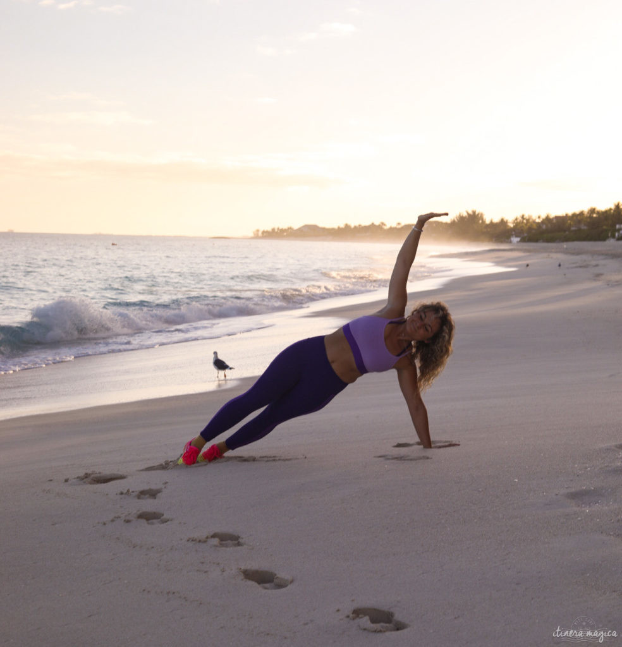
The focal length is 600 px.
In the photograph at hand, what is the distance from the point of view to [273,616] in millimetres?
2064

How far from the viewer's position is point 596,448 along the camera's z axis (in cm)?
345

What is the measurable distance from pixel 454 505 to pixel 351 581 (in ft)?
2.69

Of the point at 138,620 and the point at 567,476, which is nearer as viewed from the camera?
the point at 138,620

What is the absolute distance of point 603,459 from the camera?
3.25 m

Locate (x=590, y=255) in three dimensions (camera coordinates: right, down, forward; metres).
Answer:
(18.13, -4.41, 38.97)

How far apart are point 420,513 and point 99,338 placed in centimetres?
1195

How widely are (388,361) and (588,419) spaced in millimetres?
1503

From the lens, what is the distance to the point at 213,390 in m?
7.12

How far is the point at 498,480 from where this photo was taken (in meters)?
3.15

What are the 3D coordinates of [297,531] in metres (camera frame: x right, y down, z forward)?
(-0.06, 0.95, 2.74)

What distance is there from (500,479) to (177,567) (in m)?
1.70

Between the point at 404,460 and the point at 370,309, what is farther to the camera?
the point at 370,309

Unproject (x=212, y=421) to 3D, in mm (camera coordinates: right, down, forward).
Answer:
(-671, 662, 4066)

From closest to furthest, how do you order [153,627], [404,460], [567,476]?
[153,627] < [567,476] < [404,460]

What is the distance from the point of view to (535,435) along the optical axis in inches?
154

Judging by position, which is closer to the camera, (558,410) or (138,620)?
(138,620)

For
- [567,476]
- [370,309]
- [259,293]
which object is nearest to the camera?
[567,476]

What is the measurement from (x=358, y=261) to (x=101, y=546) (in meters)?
54.2

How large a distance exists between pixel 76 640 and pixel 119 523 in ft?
3.15

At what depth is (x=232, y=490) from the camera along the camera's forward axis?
3.36 m

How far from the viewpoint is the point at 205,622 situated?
2057 millimetres

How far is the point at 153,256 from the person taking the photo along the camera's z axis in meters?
62.7
